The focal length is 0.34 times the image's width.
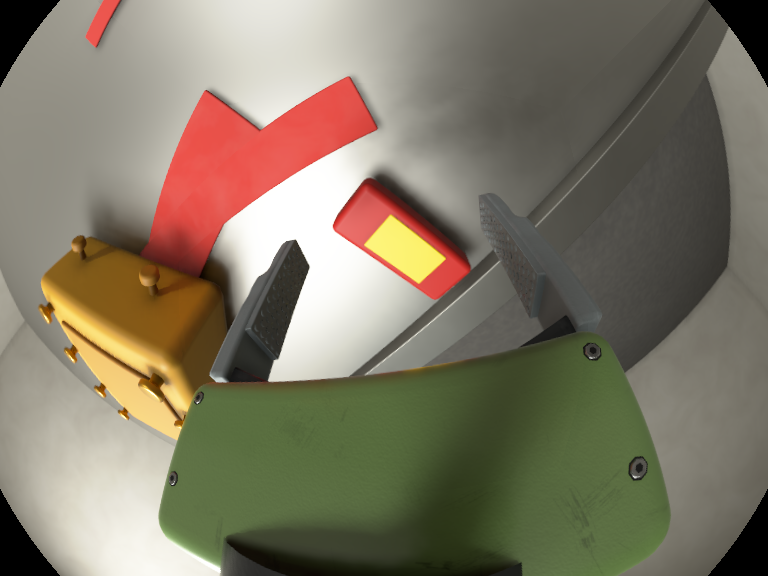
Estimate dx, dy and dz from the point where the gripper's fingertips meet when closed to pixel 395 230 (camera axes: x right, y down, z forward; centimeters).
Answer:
(0.7, -1.3, 5.5)

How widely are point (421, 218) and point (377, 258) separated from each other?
0.050 metres

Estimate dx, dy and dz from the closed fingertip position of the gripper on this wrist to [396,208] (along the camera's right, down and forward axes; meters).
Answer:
(0.007, -0.028, 0.047)

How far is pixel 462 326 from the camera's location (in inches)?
10.86

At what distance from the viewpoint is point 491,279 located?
23.7 centimetres

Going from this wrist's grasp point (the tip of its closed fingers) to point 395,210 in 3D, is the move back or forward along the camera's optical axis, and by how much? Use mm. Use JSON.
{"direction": "forward", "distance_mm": 47}

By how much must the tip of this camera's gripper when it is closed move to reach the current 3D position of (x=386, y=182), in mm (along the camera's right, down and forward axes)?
(0, -56, 62)

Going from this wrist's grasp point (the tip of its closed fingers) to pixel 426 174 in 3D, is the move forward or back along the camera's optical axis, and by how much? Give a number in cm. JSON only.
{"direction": "forward", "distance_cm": 5.7}

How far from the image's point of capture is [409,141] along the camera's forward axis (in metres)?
0.183

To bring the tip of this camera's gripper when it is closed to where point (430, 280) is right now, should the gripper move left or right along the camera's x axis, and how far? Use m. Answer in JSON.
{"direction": "right", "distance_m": 0.039}

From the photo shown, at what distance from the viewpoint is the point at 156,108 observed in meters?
0.143

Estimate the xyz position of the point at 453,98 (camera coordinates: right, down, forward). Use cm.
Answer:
(5.3, -14.6, 15.9)

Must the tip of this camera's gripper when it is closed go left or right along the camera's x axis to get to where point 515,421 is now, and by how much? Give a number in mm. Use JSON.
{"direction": "right", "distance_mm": 19}

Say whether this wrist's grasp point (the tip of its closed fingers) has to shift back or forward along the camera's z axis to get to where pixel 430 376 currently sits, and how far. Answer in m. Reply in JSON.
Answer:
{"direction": "back", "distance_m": 0.096}

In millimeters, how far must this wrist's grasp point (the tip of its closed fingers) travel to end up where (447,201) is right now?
98

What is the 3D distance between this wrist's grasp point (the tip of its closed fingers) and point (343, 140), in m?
0.096

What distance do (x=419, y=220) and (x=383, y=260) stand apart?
1.76 inches

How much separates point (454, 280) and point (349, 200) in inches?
4.46

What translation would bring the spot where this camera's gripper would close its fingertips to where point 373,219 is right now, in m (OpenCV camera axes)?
(-0.010, -0.021, 0.051)

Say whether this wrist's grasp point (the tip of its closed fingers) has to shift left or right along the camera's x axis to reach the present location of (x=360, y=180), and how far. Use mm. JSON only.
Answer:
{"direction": "left", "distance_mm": 22}
